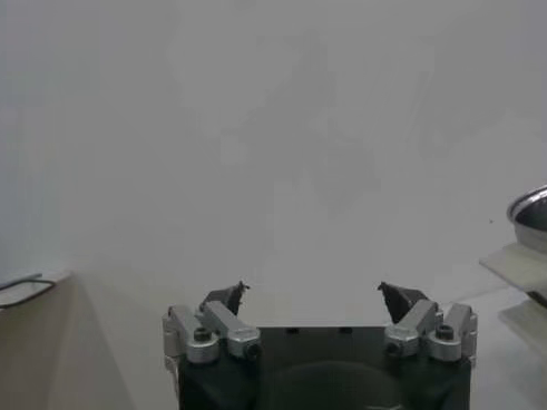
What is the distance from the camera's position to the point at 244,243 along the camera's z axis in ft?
2.176

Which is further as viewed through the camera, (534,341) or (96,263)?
(96,263)

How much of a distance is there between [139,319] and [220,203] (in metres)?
0.275

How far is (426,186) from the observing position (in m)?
0.632

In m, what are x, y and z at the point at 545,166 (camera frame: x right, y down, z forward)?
(0.481, -0.068, 0.618)

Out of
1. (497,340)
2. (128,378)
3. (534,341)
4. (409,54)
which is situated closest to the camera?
(534,341)

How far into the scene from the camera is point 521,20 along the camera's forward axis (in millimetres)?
573

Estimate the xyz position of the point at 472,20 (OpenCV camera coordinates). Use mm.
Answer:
(326, -301, 577)

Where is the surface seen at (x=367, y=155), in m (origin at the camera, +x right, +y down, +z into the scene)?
(0.162, -0.085, 0.625)

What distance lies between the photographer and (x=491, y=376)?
0.462 metres

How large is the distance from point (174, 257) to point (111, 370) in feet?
0.898

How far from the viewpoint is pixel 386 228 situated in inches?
25.58

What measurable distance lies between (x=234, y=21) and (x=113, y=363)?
26.31 inches

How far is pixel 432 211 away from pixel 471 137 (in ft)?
0.467

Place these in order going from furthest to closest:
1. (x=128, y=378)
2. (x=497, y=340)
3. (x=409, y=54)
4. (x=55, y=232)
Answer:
(x=128, y=378) → (x=55, y=232) → (x=409, y=54) → (x=497, y=340)

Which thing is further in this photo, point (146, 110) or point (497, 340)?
point (146, 110)

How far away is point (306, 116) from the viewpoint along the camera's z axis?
61.6 cm

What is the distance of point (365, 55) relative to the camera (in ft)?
1.949

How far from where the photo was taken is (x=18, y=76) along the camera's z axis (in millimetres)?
617

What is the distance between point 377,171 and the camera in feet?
2.064

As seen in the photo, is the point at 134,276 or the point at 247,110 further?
the point at 134,276

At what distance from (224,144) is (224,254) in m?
0.197

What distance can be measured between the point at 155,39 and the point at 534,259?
59.9 cm
